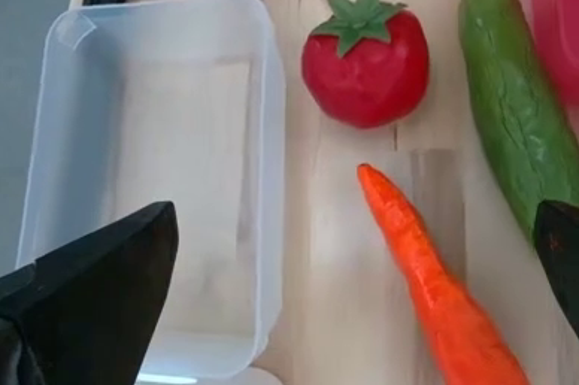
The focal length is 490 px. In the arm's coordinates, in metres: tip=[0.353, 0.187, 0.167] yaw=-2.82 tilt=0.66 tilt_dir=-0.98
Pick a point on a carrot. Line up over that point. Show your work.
Carrot: at (434, 294)
Where the gripper would land: (393, 259)
Offset right in the image ~ 0.020 m
Offset up in the image ~ -0.017 m
Image right, in the arm's axes = (cos(yaw), sin(yaw)) = (cos(-2.82), sin(-2.82)) = (-0.949, -0.316)
Image up, in the arm's axes = (-sin(yaw), cos(yaw)) = (0.316, -0.949)
Move = offset right * image right + offset up * image up = 0.020 * (-0.949, -0.316) + (-0.017) * (0.316, -0.949) = (-0.024, 0.010) m
Goal = tip + move = (0.353, 0.187) + (-0.024, 0.010) = (0.329, 0.197) m
Distance to move = sqrt((-0.024)**2 + 0.010**2) = 0.026 m
Already lined up (within 0.02 m)? 0.026 >= 0.02, so no
